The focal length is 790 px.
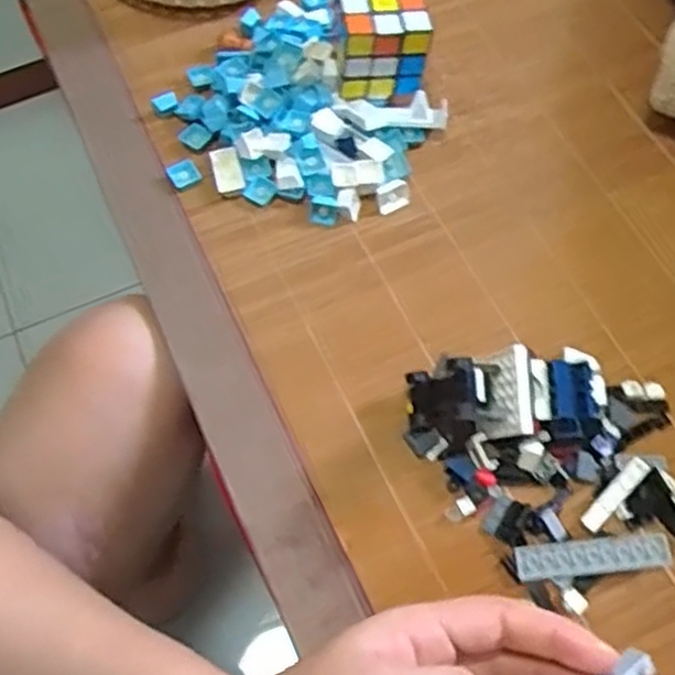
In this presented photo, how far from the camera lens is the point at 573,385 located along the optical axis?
43.8 cm

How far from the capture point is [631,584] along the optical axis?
429 millimetres

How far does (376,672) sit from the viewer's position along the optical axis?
28.6cm

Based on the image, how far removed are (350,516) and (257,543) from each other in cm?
5.5

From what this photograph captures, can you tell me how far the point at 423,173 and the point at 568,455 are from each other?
0.716ft

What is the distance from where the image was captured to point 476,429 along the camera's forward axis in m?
0.45

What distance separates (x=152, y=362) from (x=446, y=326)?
18.5cm

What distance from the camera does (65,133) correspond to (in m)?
1.05

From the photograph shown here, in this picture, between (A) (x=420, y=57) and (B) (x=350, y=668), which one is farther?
(A) (x=420, y=57)

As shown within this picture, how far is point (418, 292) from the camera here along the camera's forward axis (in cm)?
51.0

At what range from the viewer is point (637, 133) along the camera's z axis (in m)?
0.57

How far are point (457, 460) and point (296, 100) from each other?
0.27 meters

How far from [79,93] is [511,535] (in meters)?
0.44

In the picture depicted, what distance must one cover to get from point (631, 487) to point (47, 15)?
22.23 inches

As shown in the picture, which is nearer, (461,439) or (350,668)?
(350,668)

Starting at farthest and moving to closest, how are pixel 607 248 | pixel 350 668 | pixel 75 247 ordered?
pixel 75 247
pixel 607 248
pixel 350 668

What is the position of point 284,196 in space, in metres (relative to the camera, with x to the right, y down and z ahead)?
(-0.036, -0.096, 0.533)

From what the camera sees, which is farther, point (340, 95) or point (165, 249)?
point (340, 95)

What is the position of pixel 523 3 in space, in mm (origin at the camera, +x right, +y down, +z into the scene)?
(151, -271, 635)

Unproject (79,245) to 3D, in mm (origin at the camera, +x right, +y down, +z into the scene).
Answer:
(-399, -143, 1206)

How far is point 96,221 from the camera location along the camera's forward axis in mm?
1182

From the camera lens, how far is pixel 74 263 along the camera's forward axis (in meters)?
1.23

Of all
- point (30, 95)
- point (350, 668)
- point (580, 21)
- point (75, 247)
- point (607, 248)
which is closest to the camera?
point (350, 668)
